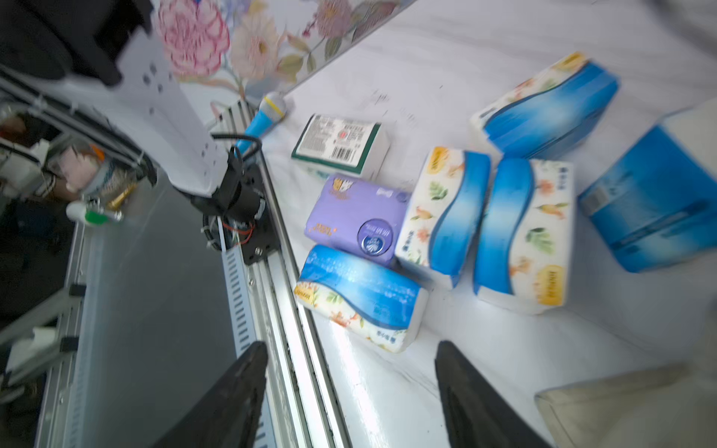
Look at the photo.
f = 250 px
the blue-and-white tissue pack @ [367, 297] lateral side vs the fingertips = Right
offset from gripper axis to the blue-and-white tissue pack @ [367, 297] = 0.016 m right; 0.102 m down
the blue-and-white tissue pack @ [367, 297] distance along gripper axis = 0.136 m
